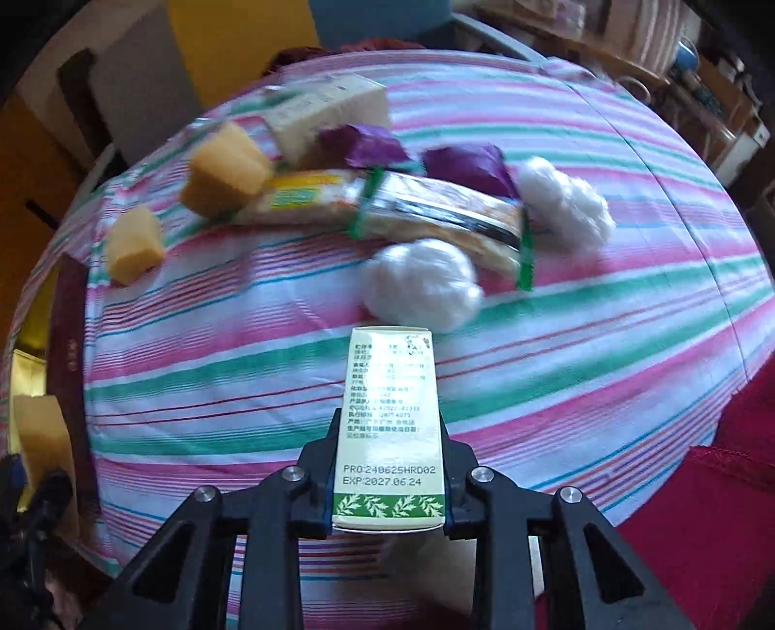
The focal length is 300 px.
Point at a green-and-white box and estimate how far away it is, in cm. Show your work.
Pixel: (390, 412)
Edge pixels: (339, 427), (439, 432)
Apparent span = sqrt((439 - 339)^2 + (432 - 427)^2) = 100 px
Actual span ≈ 3.0 cm
Distance from the camera = focal length * actual span / apparent span = 300 * 3.0 / 100 = 9.0 cm
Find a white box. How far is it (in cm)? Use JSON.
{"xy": [325, 109], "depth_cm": 17.5}
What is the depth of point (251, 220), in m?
0.189
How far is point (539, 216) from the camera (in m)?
0.164
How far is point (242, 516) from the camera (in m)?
0.061
